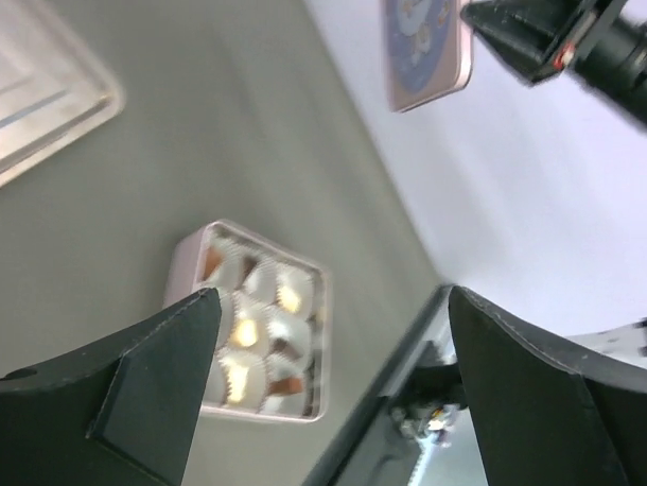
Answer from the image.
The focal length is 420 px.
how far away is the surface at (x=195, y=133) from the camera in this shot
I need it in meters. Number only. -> 0.516
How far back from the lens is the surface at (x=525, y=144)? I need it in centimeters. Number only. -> 75.3
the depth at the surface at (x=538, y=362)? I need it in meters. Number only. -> 0.083
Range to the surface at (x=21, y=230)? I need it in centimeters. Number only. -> 34.7
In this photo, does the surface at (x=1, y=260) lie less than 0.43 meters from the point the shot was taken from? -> Yes
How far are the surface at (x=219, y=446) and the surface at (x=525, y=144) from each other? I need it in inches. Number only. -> 27.6
